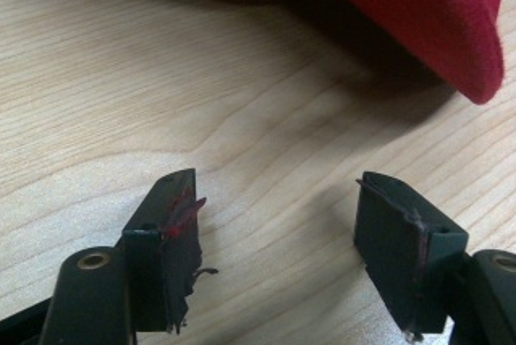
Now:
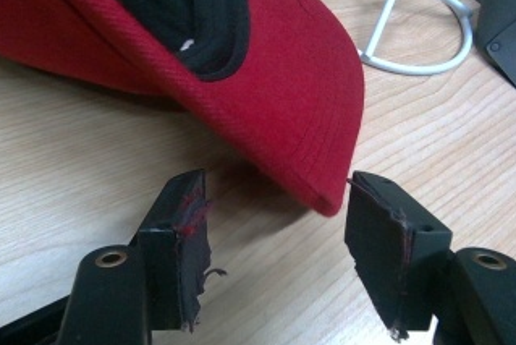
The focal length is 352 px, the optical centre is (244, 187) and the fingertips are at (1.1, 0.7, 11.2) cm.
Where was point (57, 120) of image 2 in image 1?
[119, 17]
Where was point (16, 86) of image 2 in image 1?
out of view
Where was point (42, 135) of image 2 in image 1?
[102, 34]
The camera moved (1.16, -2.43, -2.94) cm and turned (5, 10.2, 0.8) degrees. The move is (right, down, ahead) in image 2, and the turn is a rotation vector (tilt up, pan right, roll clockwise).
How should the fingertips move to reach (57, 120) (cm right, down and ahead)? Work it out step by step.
Same point in image 1: (119, 17)
Lens distortion: small
Corrected for the turn = (119, 17) rotated by (-5, -10.2, -0.8) degrees = (47, 43)
Disparity in y = 43 − 120 = -77 px
Pixels from centre = 43 − 187 = -144 px
Depth = (focal length × move down − pixels from centre × move ahead) ÷ disparity = (352 × (-2.43) − (-144) × (-2.94)) ÷ (-77) = (-855.36 − 423.36) ÷ (-77) = -1278.72 ÷ (-77) = 16.6 cm
Right of the camera = (x − centre x) × depth ÷ focal length = (57 − 244) × 16.6 ÷ 352 = -8.8 cm
Down from the camera = (y − centre y) × depth ÷ focal length = (120 − 187) × 16.6 ÷ 352 = -3.2 cm
Offset = (right, down, depth) − fingertips = (-8.8, -3.2, 16.6) − (1.1, 0.7, 11.2) = (-9.9, -3.9, 5.4) cm
Would the fingertips close on that exact spot? no
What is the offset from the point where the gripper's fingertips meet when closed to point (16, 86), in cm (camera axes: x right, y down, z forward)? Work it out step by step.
Same point in image 1: out of view, so can't triangulate
Depth by eye ≈ 17.1 cm
Right of the camera ≈ -11.2 cm
Down from the camera ≈ -5.0 cm
Offset = (right, down, depth) − fingertips = (-11.2, -5.0, 17.1) − (1.1, 0.7, 11.2) = (-12.3, -5.7, 5.9) cm
Would the fingertips close on that exact spot? no
